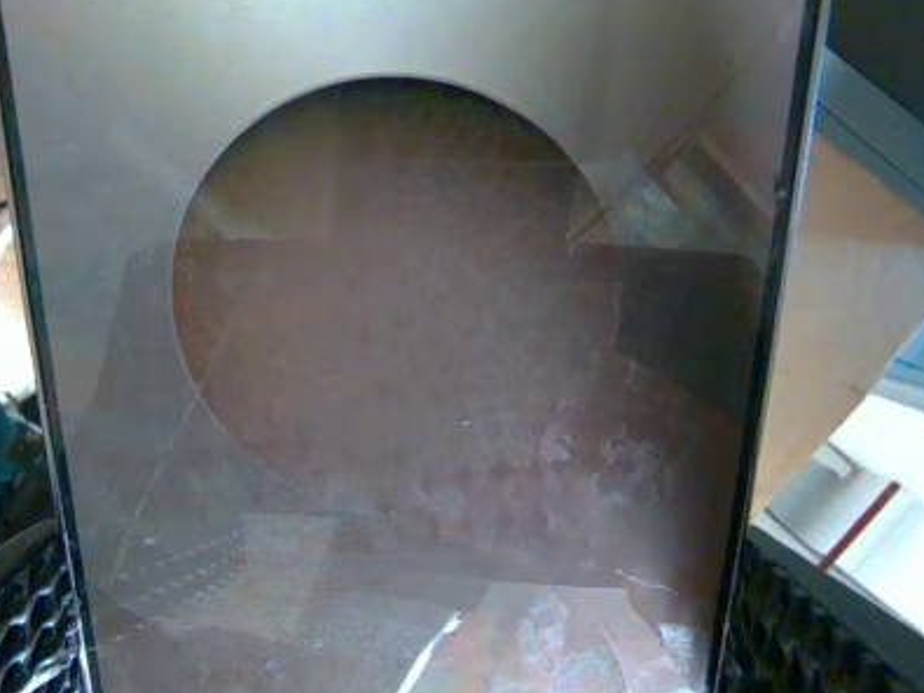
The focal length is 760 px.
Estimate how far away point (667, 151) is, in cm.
7.5
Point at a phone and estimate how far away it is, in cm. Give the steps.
Position in the image: (405, 104)
Opposite edges: (29, 294), (777, 294)
Size in pixels = 777 - 29 = 748 px
Real size ≈ 7.8 cm
Distance = focal length · real size / size in pixels = 760 · 7.8 / 748 = 7.9 cm
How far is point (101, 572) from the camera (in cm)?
9.0
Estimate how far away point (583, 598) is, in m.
0.089
